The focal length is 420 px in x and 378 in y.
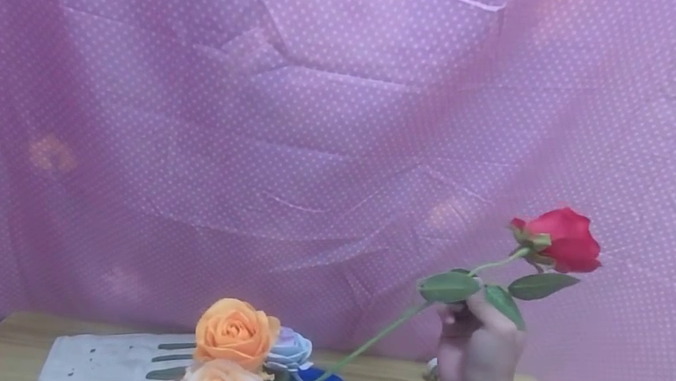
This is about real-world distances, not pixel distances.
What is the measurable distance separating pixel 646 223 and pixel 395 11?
512mm

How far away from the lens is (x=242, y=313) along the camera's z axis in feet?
1.020

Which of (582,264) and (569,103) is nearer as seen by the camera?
(582,264)

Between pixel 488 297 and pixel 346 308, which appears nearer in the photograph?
pixel 488 297

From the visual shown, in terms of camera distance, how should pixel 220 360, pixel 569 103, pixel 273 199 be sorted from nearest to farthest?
pixel 220 360
pixel 273 199
pixel 569 103

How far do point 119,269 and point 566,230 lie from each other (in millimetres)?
602

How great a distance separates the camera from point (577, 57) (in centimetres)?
62.5

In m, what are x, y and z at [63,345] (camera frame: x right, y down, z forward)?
(-0.456, 0.284, 0.619)

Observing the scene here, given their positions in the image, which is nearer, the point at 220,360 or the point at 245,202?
the point at 220,360

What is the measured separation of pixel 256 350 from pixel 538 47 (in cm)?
55.3

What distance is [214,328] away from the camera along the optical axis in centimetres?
30.1

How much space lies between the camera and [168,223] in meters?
0.582

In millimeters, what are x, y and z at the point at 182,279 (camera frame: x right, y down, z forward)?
(-246, 155, 634)

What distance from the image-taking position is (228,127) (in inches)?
20.86

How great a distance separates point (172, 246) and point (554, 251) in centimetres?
48.2

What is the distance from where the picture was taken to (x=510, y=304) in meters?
0.427

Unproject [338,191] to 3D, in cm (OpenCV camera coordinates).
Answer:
(0.0, 0.2, 58.9)

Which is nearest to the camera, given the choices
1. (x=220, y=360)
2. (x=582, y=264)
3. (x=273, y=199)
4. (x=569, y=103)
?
(x=220, y=360)

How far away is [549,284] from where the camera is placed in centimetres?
43.4

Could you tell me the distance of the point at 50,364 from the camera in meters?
0.579

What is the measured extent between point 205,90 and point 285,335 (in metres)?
0.337

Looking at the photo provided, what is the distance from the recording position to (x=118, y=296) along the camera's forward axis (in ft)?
2.157

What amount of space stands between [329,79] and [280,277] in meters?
0.327
